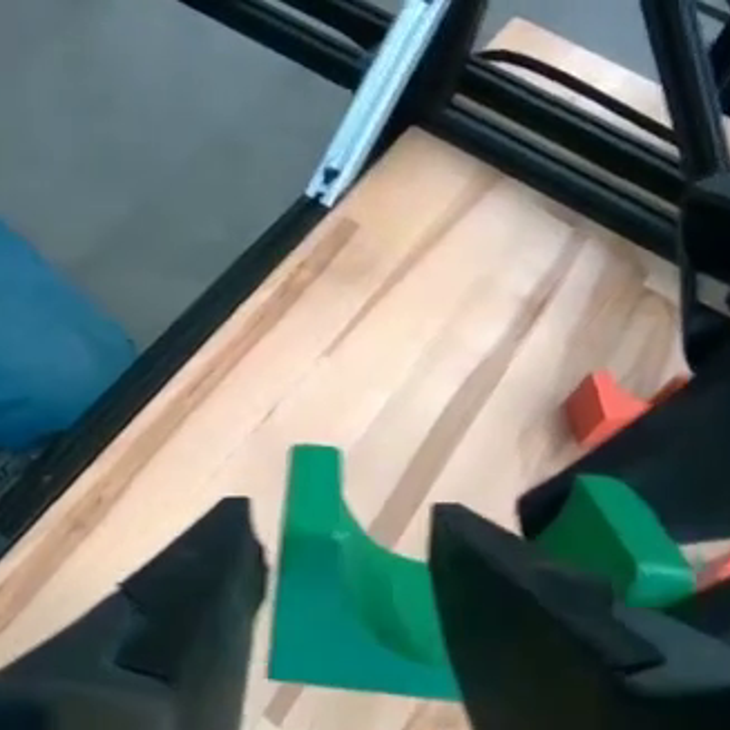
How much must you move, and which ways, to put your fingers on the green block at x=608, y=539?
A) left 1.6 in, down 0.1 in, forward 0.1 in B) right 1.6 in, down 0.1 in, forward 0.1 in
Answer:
B
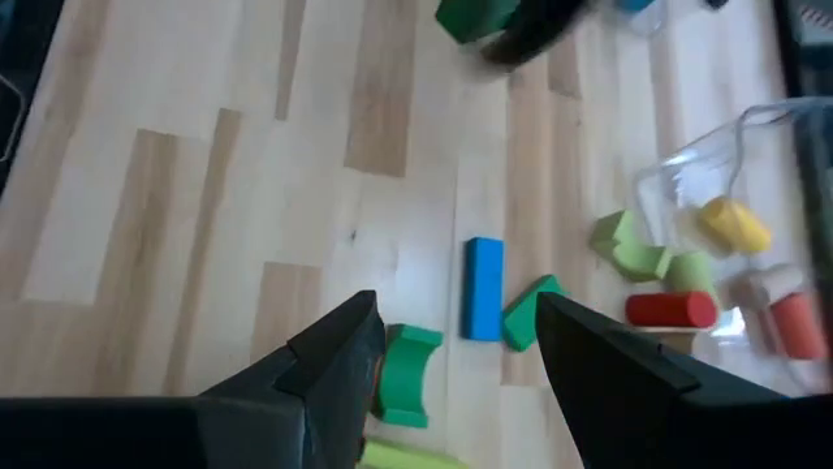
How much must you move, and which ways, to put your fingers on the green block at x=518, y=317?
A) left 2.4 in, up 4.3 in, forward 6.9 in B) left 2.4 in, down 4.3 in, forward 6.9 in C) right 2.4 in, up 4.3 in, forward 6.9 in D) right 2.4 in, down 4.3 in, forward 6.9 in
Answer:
D
